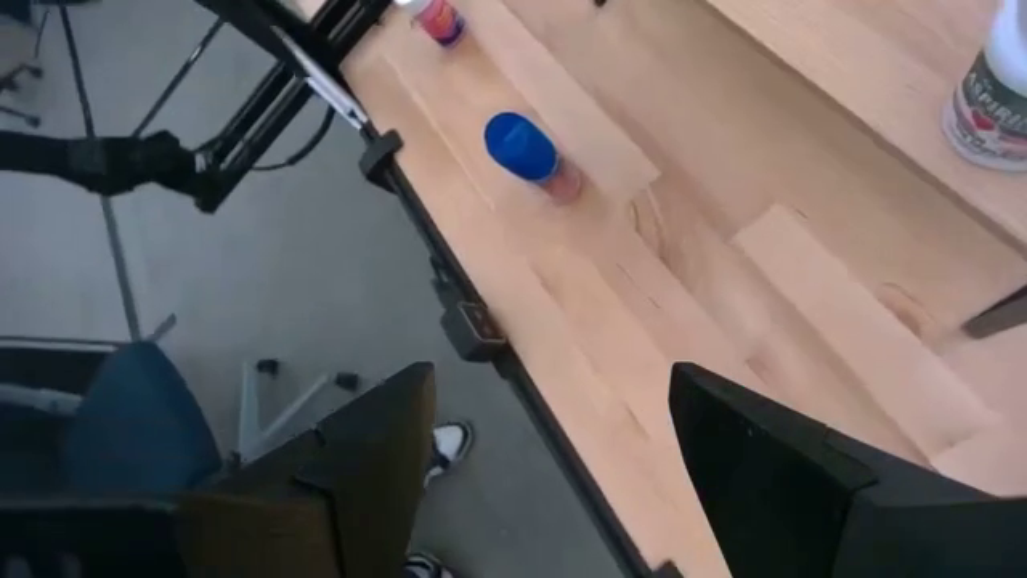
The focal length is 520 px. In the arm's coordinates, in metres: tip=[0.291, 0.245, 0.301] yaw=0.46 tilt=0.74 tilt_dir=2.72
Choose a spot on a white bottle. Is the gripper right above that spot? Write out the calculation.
White bottle: pixel (986, 111)
Where the gripper would land: (740, 388)
Offset right in the picture ≈ 0.110 m
Offset up in the picture ≈ 0.097 m
Picture right, in the arm's axes = (cos(yaw), sin(yaw)) = (cos(0.46), sin(0.46)) = (0.896, 0.444)
Picture up, in the arm's axes = (-sin(yaw), cos(yaw)) = (-0.444, 0.896)
Move = offset right · picture right + offset up · picture up = 0.110 · (0.896, 0.444) + 0.097 · (-0.444, 0.896) = (0.055, 0.136) m
New position = tip + move = (0.291, 0.245) + (0.055, 0.136) = (0.346, 0.381) m
Length of the move = √(0.055² + 0.136²) = 0.147 m
Lined up (within 0.02 m)? 0.147 ≥ 0.02, so no
